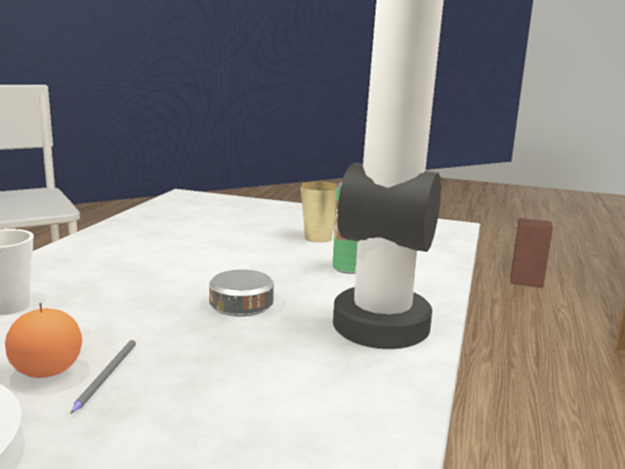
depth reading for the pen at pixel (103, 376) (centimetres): 63.3
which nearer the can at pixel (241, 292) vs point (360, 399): point (360, 399)
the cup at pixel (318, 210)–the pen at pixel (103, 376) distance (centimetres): 52.3
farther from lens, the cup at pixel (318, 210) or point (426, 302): cup at pixel (318, 210)
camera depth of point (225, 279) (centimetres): 82.1
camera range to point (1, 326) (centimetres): 74.6
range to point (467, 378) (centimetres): 208.3
